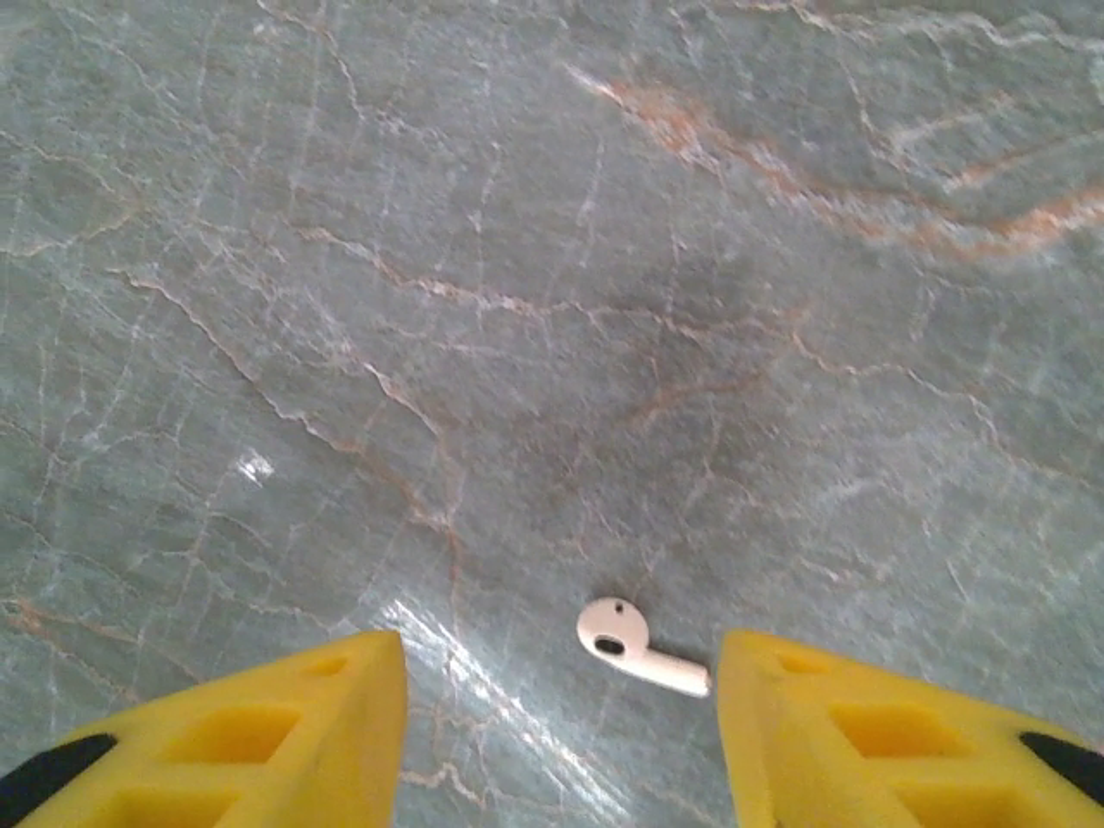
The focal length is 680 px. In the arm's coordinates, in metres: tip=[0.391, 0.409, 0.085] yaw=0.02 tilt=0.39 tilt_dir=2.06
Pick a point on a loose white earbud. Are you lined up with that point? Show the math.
Loose white earbud: pixel (642, 652)
Going straight down, the gripper lands at: (609, 534)
Gap right in the picture ≈ 0.008 m
Gap up in the picture ≈ -0.025 m
Picture right, in the arm's axes = (cos(yaw), sin(yaw)) = (cos(0.02), sin(0.02)) = (1.000, 0.020)
Picture up, in the arm's axes = (-sin(yaw), cos(yaw)) = (-0.020, 1.000)
Move = gap right * picture right + gap up * picture up = 0.008 * (1.000, 0.020) + (-0.025) * (-0.020, 1.000) = (0.009, -0.025) m
Goal = tip + move = (0.391, 0.409) + (0.009, -0.025) = (0.400, 0.384) m
Length of the move = sqrt(0.009^2 + (-0.025)^2) = 0.027 m
Lined up (within 0.02 m)? 0.027 >= 0.02, so no
